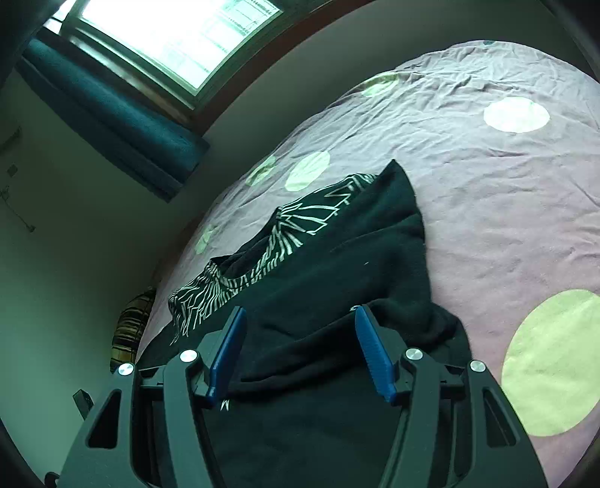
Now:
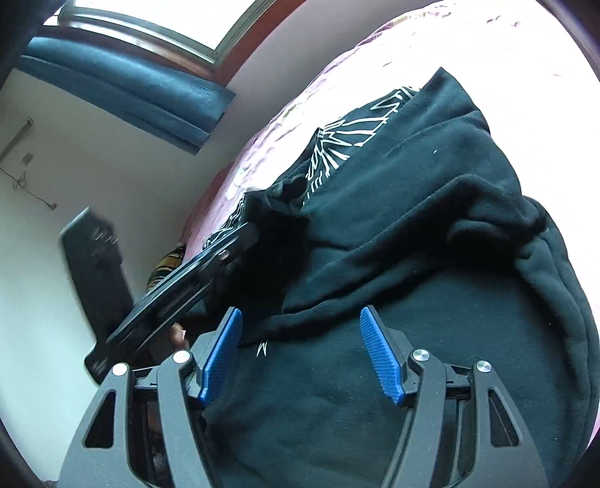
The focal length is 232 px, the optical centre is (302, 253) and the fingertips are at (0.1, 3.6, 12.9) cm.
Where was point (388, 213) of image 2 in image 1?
[323, 313]
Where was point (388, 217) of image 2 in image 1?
[323, 317]
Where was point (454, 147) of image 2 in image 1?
[382, 262]
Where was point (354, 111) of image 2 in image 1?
[311, 195]
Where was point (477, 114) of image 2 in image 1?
[413, 220]
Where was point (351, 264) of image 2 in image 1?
[291, 352]
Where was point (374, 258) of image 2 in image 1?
[307, 350]
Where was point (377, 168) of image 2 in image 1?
[320, 266]
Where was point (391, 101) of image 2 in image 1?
[343, 191]
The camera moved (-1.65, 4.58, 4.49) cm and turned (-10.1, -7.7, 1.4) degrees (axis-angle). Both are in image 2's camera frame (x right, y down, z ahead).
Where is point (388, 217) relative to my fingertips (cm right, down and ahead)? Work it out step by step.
Match in image 1: (323, 317)
Lens distortion: too large to triangulate
Depth by eye ~ 15.6 cm
Right of the camera ~ 6.1 cm
Down from the camera ~ -2.6 cm
From the fingertips = (right, down, depth) - fingertips = (6.1, -2.6, 15.6) - (0.1, 3.6, 12.9) = (6.0, -6.2, 2.7) cm
If I closed now, would that point be between the fingertips? no
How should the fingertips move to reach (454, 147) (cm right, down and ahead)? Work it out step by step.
Match in image 1: (382, 262)
Lens distortion: too large to triangulate
Depth by eye ~ 11.8 cm
Right of the camera ~ 10.1 cm
Down from the camera ~ -7.0 cm
From the fingertips = (right, down, depth) - fingertips = (10.1, -7.0, 11.8) - (0.1, 3.6, 12.9) = (10.0, -10.6, -1.1) cm
If I closed now, would that point be between the fingertips? no
